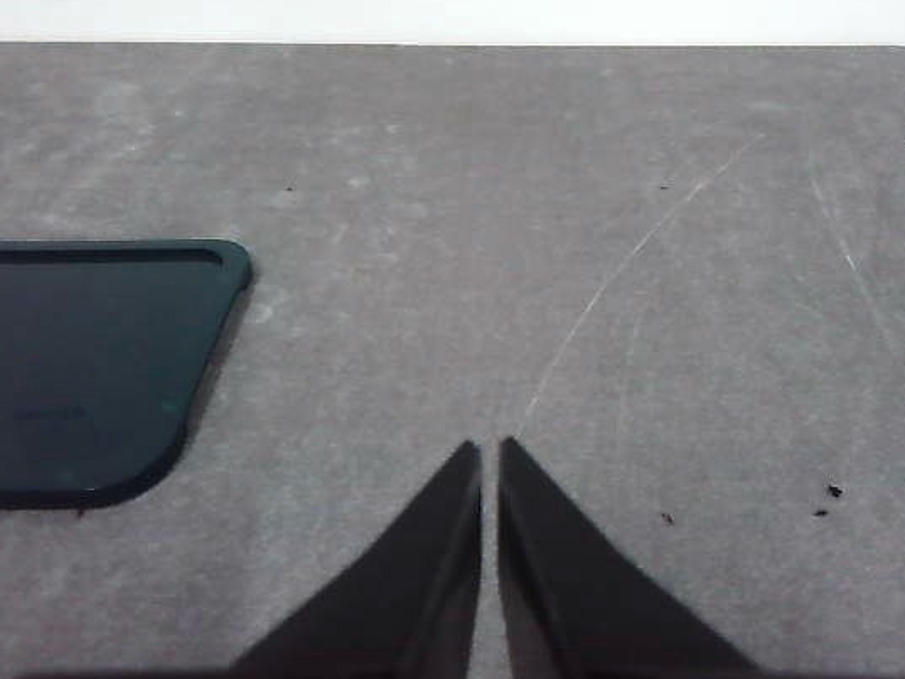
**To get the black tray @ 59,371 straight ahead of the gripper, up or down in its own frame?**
down

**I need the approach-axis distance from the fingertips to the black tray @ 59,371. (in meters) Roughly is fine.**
approximately 0.17 m

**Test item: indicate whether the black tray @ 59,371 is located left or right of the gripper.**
left

